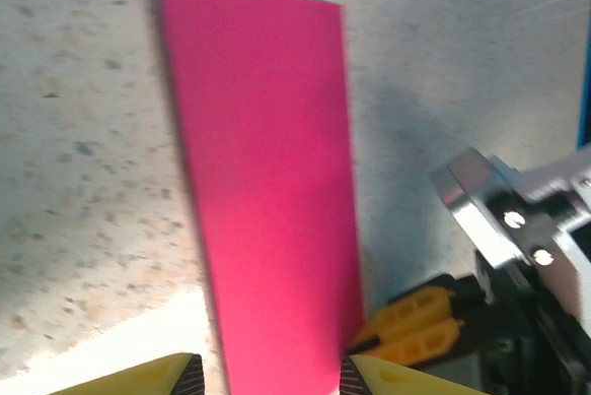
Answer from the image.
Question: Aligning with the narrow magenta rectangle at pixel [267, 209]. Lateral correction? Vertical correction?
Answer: Left: 3mm / up: 5mm

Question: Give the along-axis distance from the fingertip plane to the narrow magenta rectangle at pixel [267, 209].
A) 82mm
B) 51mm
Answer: A) 82mm

